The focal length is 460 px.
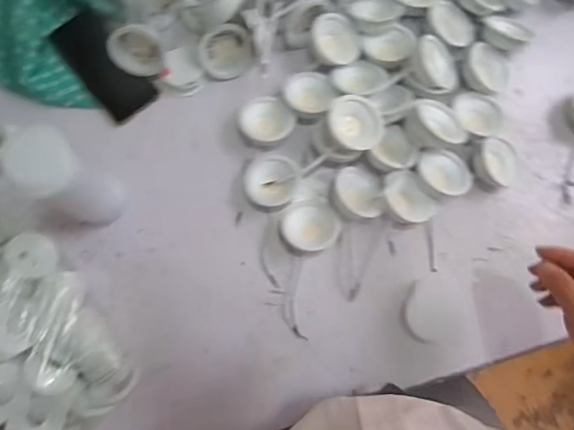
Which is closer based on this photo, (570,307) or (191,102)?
(570,307)

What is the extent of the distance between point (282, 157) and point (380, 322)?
0.816 feet

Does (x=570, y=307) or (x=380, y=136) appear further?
(x=380, y=136)

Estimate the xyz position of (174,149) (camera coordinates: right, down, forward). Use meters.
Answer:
(-0.158, -0.093, 0.627)

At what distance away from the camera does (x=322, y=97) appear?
60.4cm

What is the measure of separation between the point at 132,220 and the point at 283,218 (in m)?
0.201

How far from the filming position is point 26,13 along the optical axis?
571 millimetres

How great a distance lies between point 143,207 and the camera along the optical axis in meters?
0.606

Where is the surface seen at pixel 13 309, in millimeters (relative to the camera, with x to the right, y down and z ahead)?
(-313, 107, 521)

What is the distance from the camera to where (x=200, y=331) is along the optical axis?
595 millimetres

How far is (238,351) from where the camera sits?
1.953 feet

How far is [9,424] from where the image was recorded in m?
0.496

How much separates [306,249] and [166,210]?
19.7 cm

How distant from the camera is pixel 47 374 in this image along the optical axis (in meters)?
0.512

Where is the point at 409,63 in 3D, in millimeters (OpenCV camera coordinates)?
(158, -198, 584)

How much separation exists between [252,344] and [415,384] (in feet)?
0.685

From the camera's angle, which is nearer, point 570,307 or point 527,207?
point 570,307

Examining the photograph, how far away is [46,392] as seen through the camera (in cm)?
51.1

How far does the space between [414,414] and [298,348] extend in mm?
228

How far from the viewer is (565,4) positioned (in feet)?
2.166

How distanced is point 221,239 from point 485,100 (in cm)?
40.4
